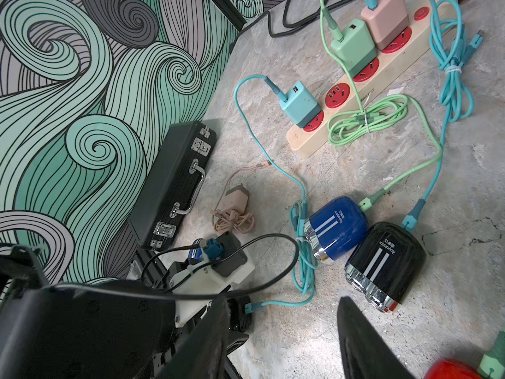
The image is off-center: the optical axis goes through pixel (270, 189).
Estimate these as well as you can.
From the spot where the gripper fingertips meet, where is the power strip? I want three numbers in cm, along the camera axes x right, y down, z forward.
Answer: [15.8, -21.1, 16.3]
